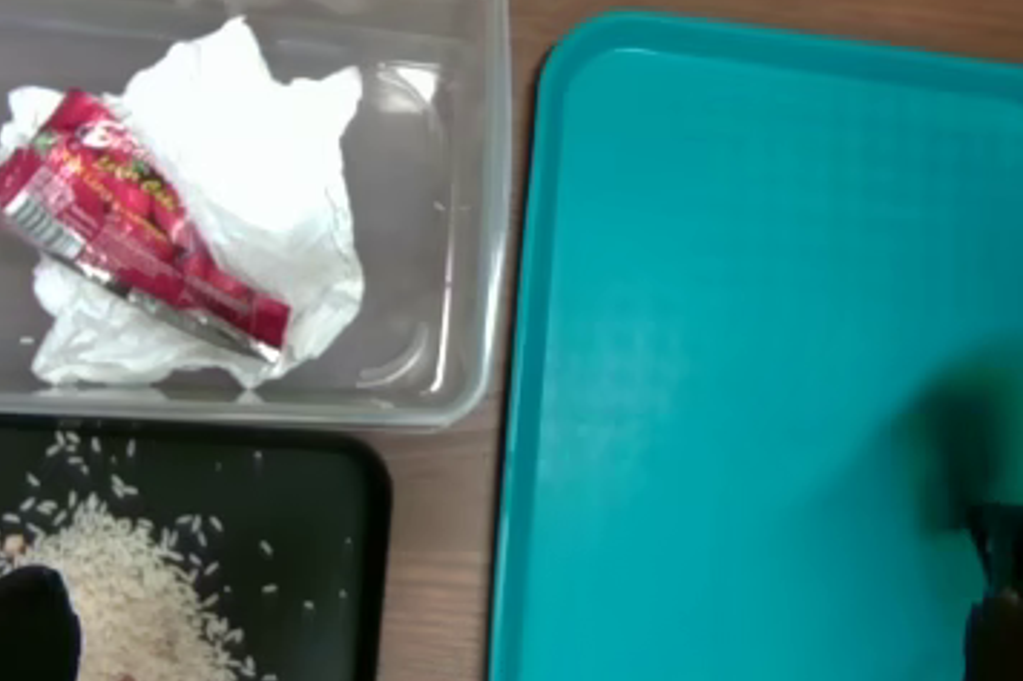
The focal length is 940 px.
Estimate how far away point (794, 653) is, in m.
0.45
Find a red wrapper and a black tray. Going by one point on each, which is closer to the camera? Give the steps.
Red wrapper: at (79, 191), depth ~ 37.8 cm
Black tray: at (297, 487), depth ~ 42.3 cm
Depths: 37.8 < 42.3
Closer: red wrapper
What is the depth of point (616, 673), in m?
0.43
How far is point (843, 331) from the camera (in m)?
0.47
